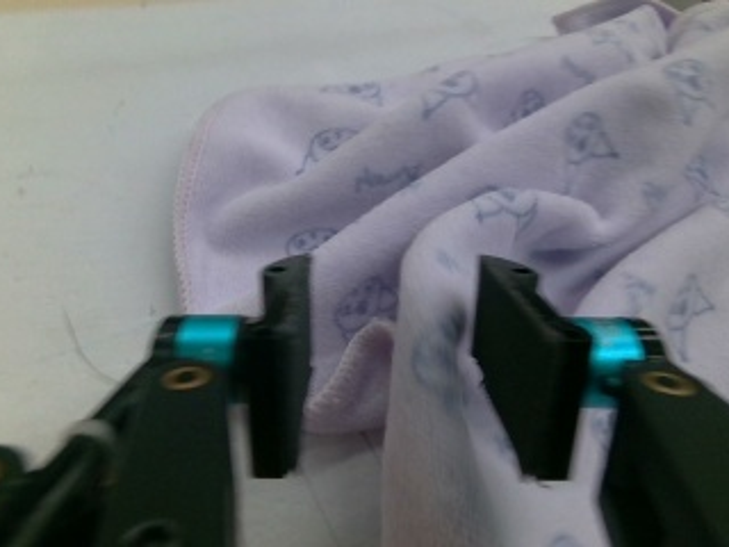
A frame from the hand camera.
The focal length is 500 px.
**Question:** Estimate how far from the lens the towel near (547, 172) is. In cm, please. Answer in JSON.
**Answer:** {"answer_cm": 17.3}

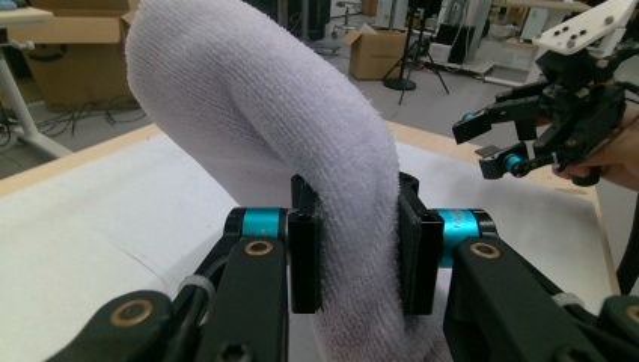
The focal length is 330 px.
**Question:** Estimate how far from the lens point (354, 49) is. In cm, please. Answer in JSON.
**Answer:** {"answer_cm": 270.2}

